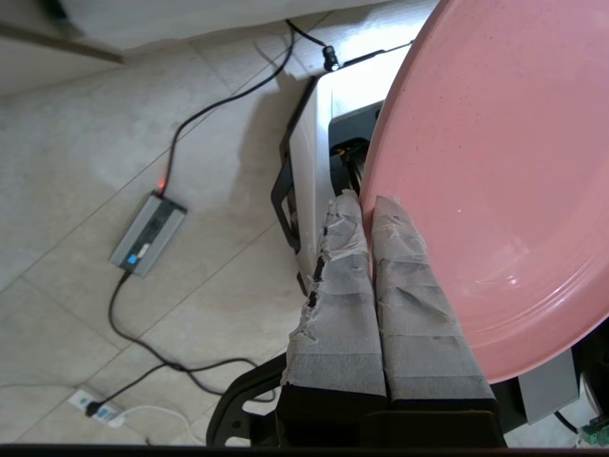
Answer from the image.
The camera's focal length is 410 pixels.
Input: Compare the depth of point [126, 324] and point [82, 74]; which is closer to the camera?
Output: point [82, 74]
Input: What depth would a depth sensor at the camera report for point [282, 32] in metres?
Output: 1.025m
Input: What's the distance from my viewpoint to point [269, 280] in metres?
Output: 1.227m
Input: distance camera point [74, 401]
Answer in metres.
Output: 1.209m
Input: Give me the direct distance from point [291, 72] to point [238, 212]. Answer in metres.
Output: 0.392m
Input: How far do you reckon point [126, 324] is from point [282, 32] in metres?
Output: 0.893m
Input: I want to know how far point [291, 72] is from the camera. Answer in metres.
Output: 1.055m
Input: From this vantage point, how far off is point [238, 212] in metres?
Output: 1.145m
